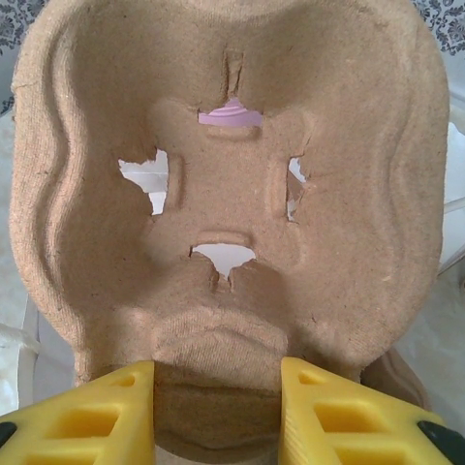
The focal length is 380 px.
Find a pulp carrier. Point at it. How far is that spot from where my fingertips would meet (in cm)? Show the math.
Where the fingertips would meet: at (217, 380), depth ≈ 9.3 cm
Pulp carrier: at (225, 194), depth ≈ 12.9 cm
Forward = object depth − fingertip depth = 12.9 − 9.3 = 3.6 cm
Right of the fingertips ≈ 0.3 cm
Down from the fingertips ≈ -5.0 cm
Distance = √(forward² + right² + down²) = √(3.6² + 0.3² + (-5.0)²) = 6.2 cm
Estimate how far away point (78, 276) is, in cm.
9.4
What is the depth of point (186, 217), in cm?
12.8
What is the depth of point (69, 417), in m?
0.070
